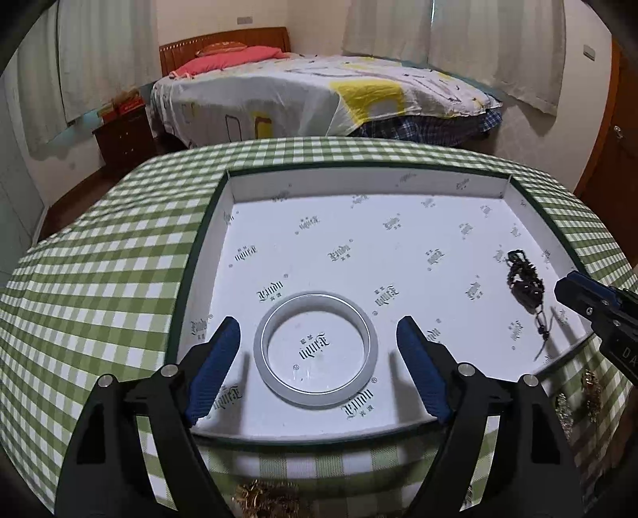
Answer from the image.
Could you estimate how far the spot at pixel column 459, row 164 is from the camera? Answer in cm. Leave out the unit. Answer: 34.5
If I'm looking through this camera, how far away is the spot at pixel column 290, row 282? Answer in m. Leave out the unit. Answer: 0.168
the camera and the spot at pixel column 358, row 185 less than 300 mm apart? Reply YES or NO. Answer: YES
